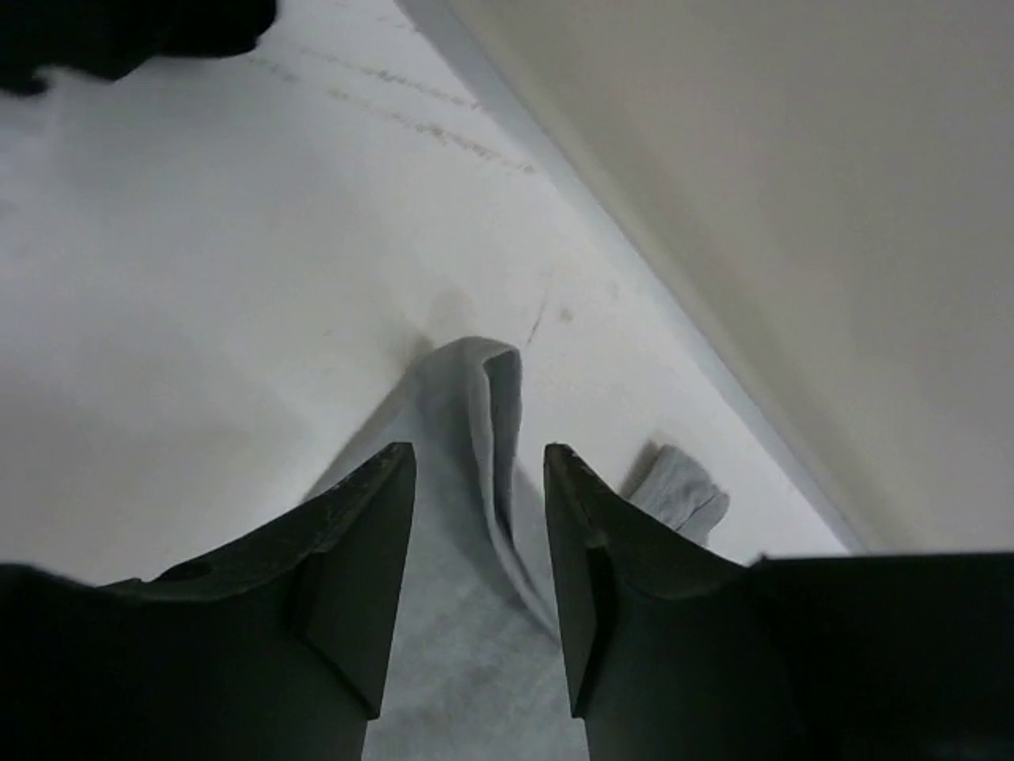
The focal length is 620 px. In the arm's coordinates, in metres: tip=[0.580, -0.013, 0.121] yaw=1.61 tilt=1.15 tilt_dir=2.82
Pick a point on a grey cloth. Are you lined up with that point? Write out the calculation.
Grey cloth: pixel (477, 688)
Going straight down, the gripper lands at: (322, 466)
Error right in the picture ≈ 0.070 m
Error up in the picture ≈ -0.091 m
Picture right, in the arm's axes = (cos(yaw), sin(yaw)) = (cos(1.61), sin(1.61)) = (-0.039, 0.999)
Picture up, in the arm's axes = (-sin(yaw), cos(yaw)) = (-0.999, -0.039)
Move = error right × picture right + error up × picture up = 0.070 × (-0.039, 0.999) + (-0.091) × (-0.999, -0.039) = (0.088, 0.073) m
Target = tip + move = (0.580, -0.013) + (0.088, 0.073) = (0.668, 0.060) m
Length of the move = √(0.088² + 0.073²) = 0.114 m
Lined up (within 0.02 m)? 0.114 ≥ 0.02, so no
